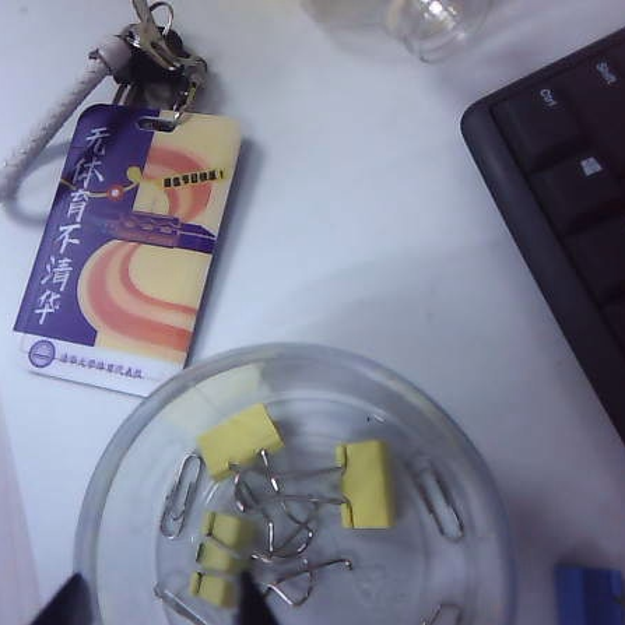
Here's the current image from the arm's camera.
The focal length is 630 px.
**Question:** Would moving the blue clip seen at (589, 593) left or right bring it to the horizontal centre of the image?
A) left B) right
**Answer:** A

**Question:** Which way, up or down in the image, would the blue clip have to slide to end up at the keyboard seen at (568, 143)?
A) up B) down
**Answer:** A

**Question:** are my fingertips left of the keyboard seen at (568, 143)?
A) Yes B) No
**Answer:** A

